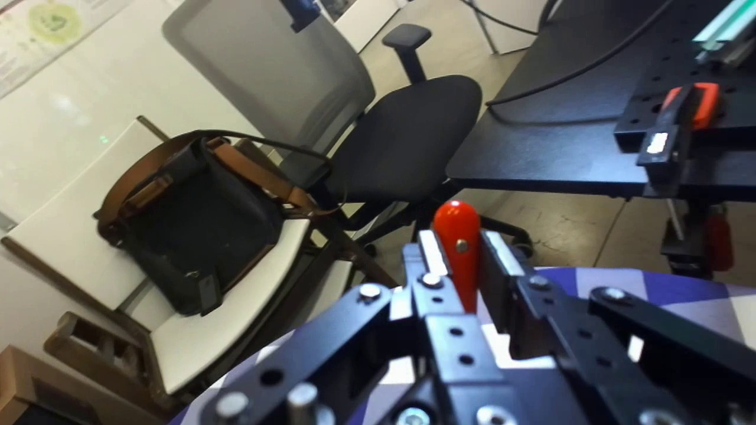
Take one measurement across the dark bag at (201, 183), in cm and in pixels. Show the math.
True size ≈ 29.2 cm
Edge pixels: (163, 144), (267, 251)
Size in pixels = √((267 − 163)² + (251 − 144)²) = 149 px
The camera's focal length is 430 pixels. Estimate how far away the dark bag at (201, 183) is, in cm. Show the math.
Distance = focal length × true size ÷ size in pixels = 430 × 29.2 ÷ 149 = 84.3 cm
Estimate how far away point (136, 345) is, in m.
0.94
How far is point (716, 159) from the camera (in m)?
0.28
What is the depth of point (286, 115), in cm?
109.1
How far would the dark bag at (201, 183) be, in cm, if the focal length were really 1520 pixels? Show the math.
Distance = focal length × true size ÷ size in pixels = 1520 × 29.2 ÷ 149 = 297.9 cm
